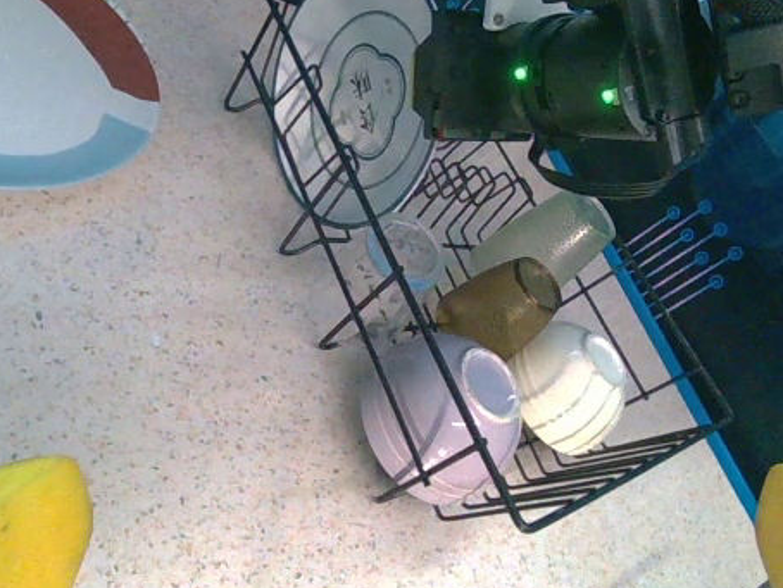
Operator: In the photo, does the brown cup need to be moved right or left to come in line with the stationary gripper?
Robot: Left
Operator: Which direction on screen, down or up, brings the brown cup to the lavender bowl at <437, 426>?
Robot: Down
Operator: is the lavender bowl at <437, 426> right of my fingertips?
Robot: Yes
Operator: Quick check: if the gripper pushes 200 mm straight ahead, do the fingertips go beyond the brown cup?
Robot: No
